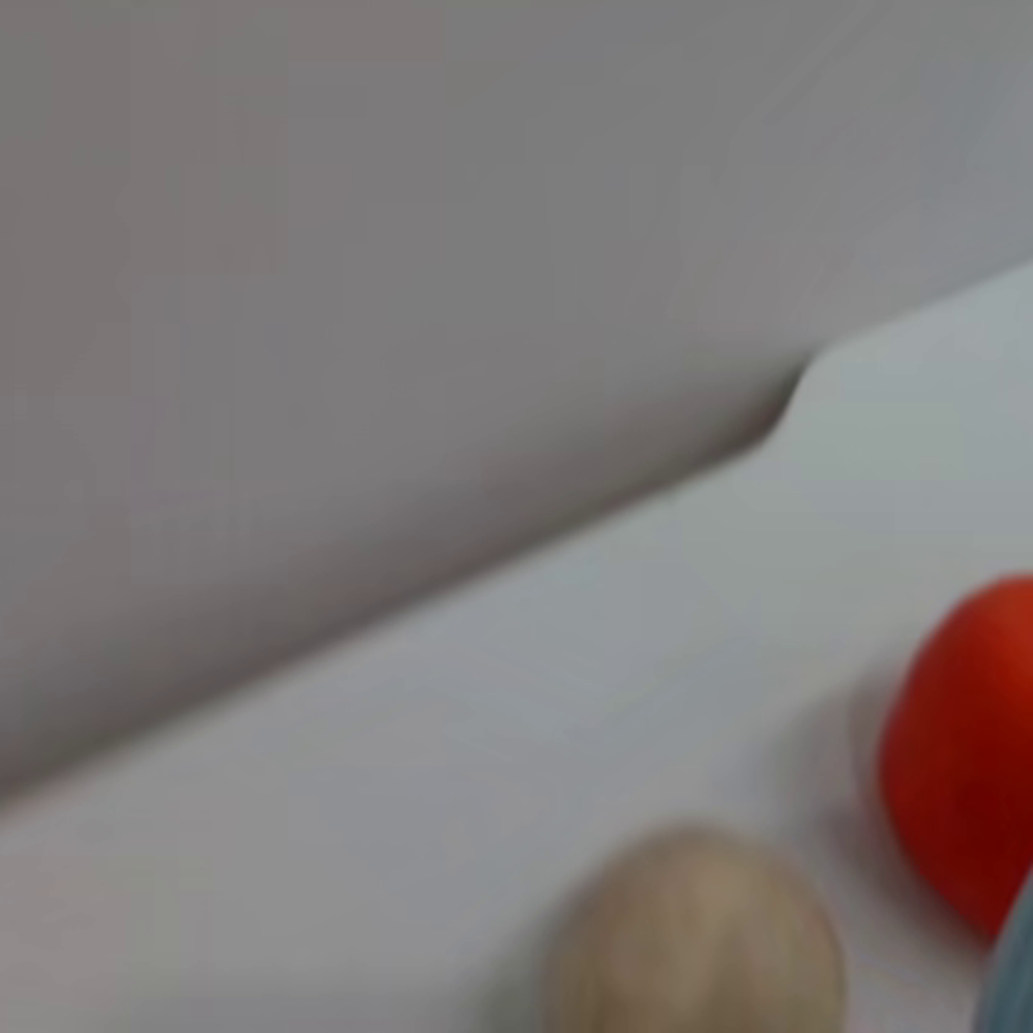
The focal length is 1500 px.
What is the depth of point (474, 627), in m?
0.390
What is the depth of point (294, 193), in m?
0.305
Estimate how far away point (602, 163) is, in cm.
35.4
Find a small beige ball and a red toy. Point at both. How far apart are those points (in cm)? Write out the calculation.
Small beige ball: at (698, 950), depth ≈ 28.3 cm
Red toy: at (1029, 738), depth ≈ 31.4 cm
Difference in the image plane ≈ 7.9 cm
Depth difference = 31.4 − 28.3 = 3.1 cm
Distance = √(difference in the image plane² + depth difference²) = √(7.9² + 3.1²) = 8.5 cm
